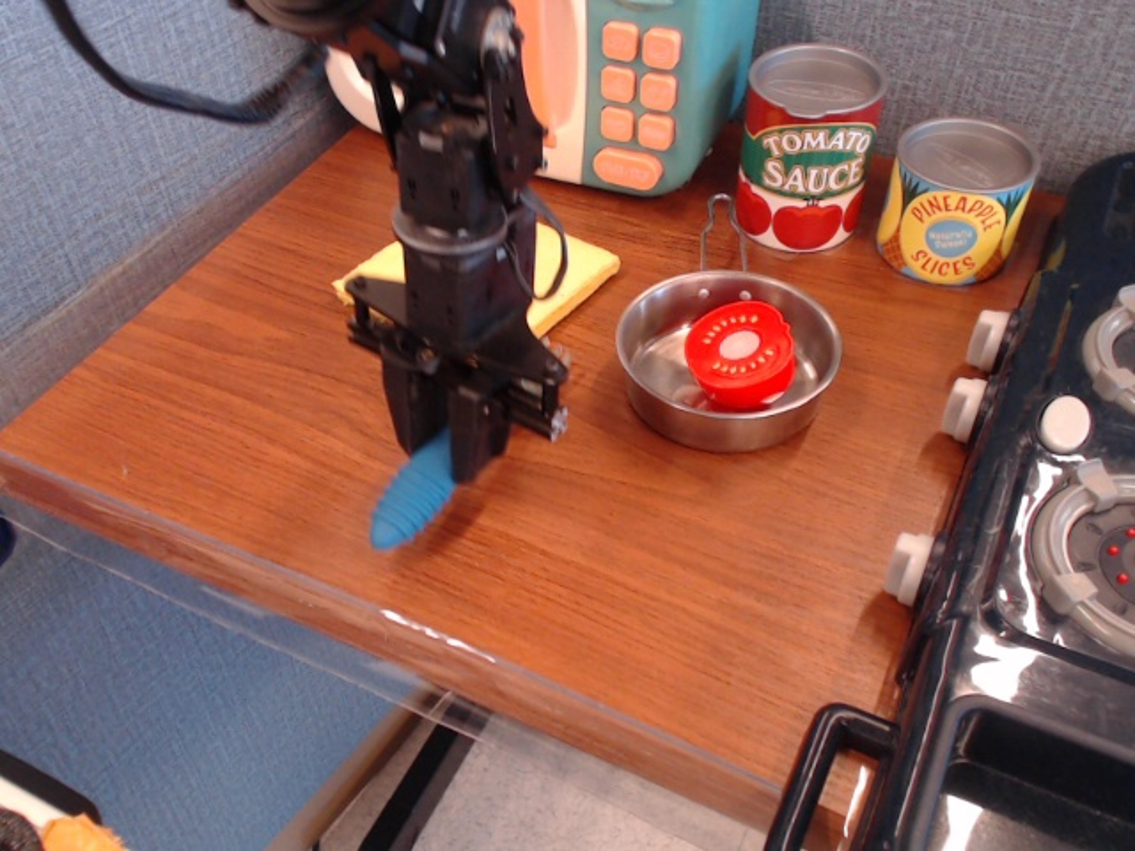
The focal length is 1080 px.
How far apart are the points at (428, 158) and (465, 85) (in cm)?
3.6
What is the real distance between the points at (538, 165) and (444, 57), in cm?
8.0
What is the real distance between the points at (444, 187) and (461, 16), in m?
0.063
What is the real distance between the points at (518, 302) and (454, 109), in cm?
7.9
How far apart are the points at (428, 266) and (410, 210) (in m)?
0.022
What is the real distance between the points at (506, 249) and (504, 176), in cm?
3.9
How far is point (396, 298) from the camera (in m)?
0.413
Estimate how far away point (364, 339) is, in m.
0.434
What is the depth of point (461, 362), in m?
0.414
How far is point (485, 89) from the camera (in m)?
0.335
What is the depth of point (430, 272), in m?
0.379
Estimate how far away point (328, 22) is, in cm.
26.2
